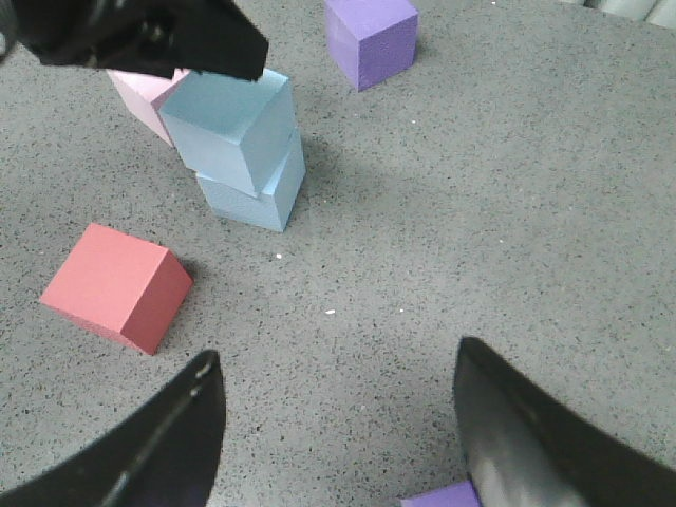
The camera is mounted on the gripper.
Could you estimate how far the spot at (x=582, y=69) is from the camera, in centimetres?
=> 48.7
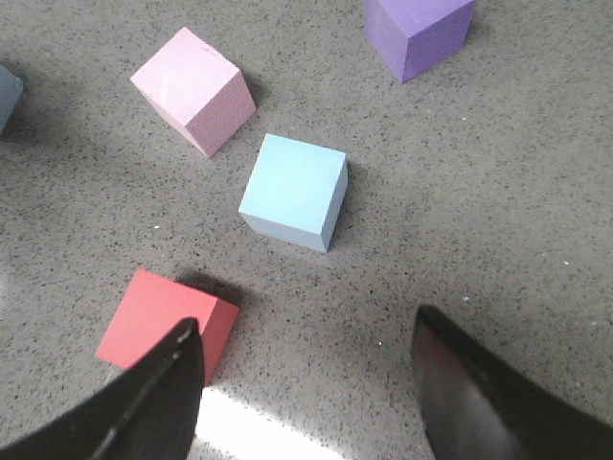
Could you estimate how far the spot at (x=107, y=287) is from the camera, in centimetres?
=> 37.8
